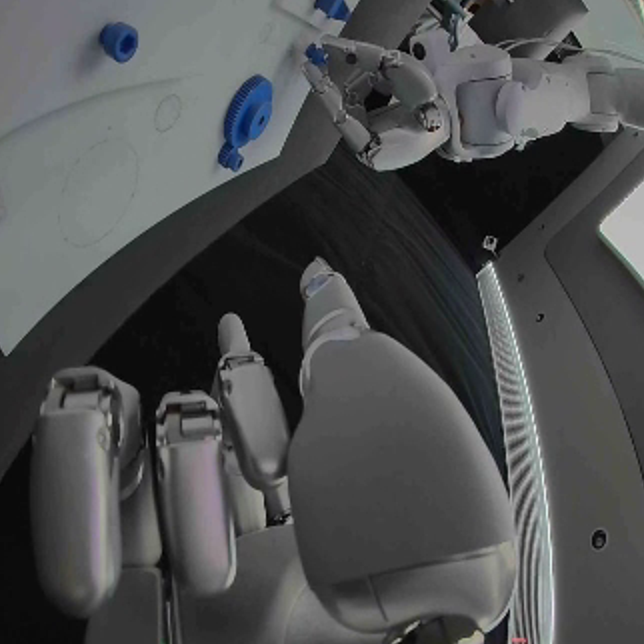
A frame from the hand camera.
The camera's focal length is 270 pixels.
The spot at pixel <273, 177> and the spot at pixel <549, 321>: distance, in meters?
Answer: Approx. 2.19 m.
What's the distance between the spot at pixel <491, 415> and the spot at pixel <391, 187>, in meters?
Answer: Approx. 1.66 m.
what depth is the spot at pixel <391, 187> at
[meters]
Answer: Approx. 2.24 m.
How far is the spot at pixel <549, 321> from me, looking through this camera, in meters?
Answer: Approx. 1.66 m.
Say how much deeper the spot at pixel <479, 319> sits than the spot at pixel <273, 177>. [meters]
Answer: Approx. 1.76 m.
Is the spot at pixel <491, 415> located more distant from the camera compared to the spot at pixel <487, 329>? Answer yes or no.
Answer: No.
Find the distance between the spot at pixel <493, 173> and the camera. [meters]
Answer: Approx. 2.35 m.
